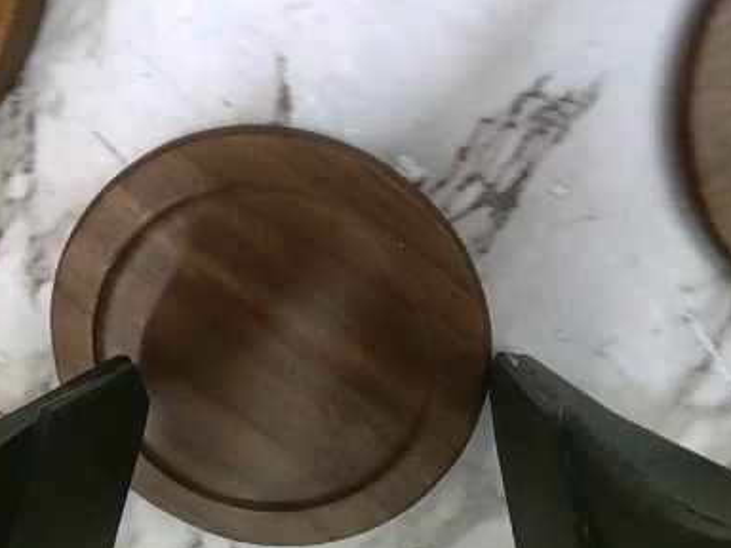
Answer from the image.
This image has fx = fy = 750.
(1) I want to know how far point (322, 92) is from the camera. In centimeters, please.
Solution: 14.1 cm
(2) please estimate depth for point (634, 113)
In centimeters, please.
Solution: 13.7 cm
(3) How far apart, point to point, are point (40, 451) and point (518, 366)? In centimeters, please.
Solution: 8.0 cm
(4) Is point (219, 221) less than 30 cm out from the lens?
Solution: yes
(5) Depth-wise, which is further back, point (518, 366) or point (162, 528)?
Solution: point (162, 528)
(6) What's the range from the camera to point (40, 451)? In centimeters, please.
Solution: 9.7 cm
(7) Estimate depth: point (267, 183). In centimeters, please.
Solution: 13.9 cm
(8) From point (219, 221), how far is point (634, 113)? In centimeters, please.
Solution: 8.0 cm
